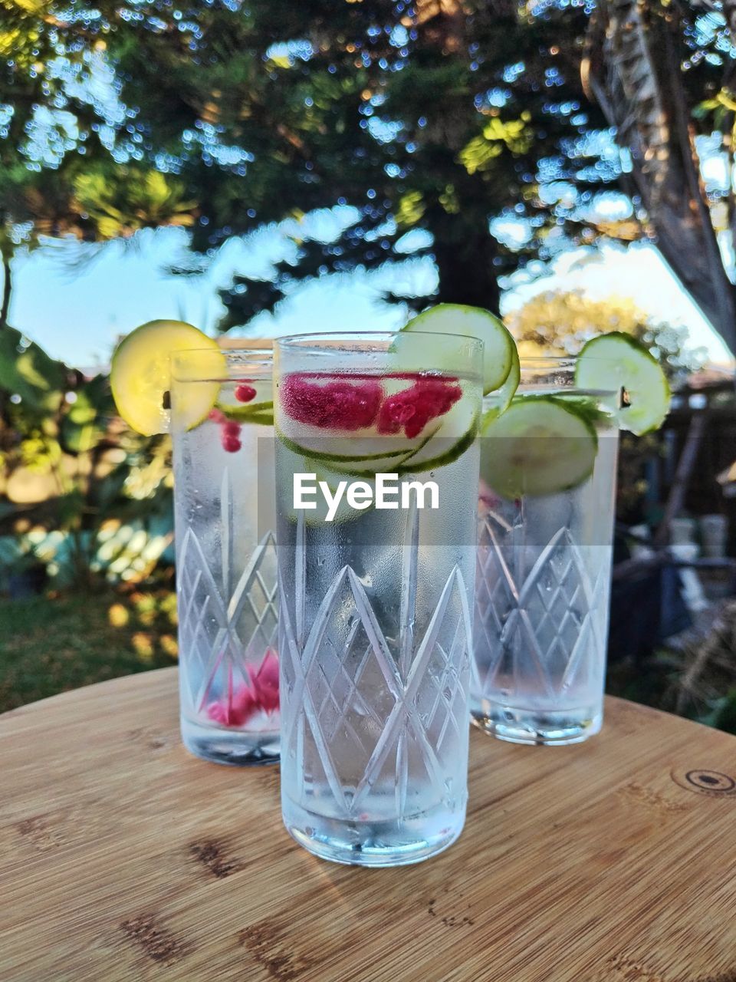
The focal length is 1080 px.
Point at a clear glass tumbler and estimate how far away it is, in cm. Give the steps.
Location: (377, 592)
Edges: (373, 863), (377, 333)
Span in pixels = sqrt((377 - 373)**2 + (863 - 333)**2) = 530 px
True span ~ 15.0 cm
Distance = focal length * true span / span in pixels = 1080 * 15.0 / 530 = 30.6 cm
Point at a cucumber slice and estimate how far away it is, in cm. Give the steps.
Location: (537, 448)
Edges: (481, 462), (596, 435)
Span in pixels = sqrt((596 - 481)**2 + (462 - 435)**2) = 118 px
True span ~ 4.2 cm
Distance = focal length * true span / span in pixels = 1080 * 4.2 / 118 = 38.4 cm
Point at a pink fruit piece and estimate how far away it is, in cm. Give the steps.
Location: (332, 403)
Edges: (282, 398), (379, 406)
Span in pixels = sqrt((379 - 282)**2 + (406 - 398)**2) = 97 px
True span ~ 2.7 cm
Distance = focal length * true span / span in pixels = 1080 * 2.7 / 97 = 30.1 cm
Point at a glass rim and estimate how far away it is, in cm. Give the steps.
Location: (364, 336)
Edges: (274, 340), (480, 337)
Span in pixels = sqrt((480 - 274)**2 + (340 - 337)**2) = 206 px
True span ~ 5.8 cm
Distance = focal length * true span / span in pixels = 1080 * 5.8 / 206 = 30.4 cm
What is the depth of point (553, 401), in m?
0.380
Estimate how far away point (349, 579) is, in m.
0.305
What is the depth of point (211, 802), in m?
0.342
